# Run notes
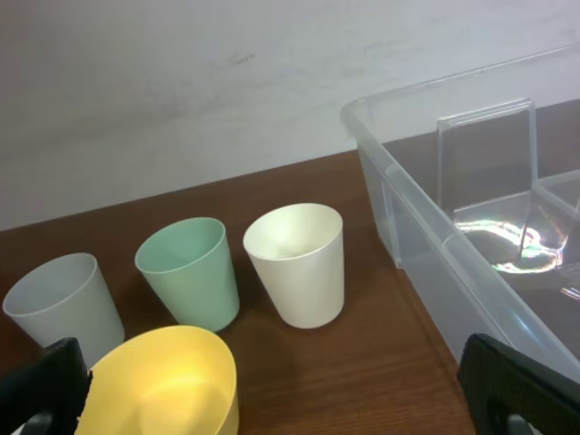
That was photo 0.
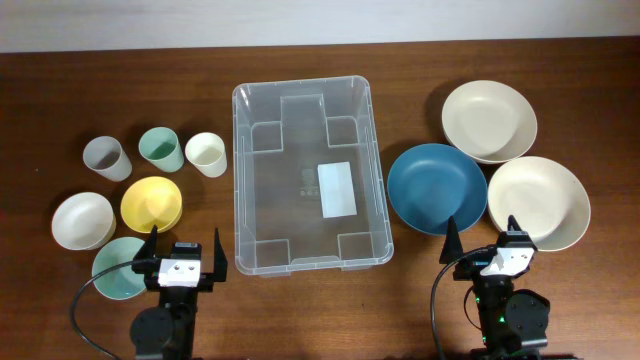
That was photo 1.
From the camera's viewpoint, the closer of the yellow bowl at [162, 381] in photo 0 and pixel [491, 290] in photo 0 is pixel [491, 290] in photo 0.
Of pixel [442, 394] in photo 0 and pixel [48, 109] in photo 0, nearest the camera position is pixel [442, 394] in photo 0.
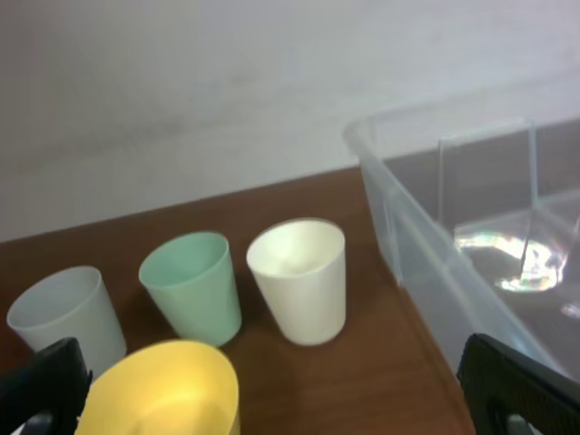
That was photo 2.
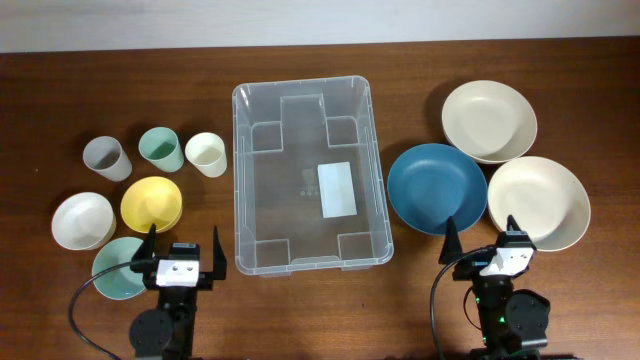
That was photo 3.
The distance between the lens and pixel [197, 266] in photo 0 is 0.296 m.
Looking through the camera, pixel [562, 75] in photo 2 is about 0.366 m away.
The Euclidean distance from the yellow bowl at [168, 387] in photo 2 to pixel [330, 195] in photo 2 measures 0.341 m.
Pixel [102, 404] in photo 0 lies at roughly 0.269 m from the camera.
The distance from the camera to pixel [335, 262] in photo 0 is 0.293 m.
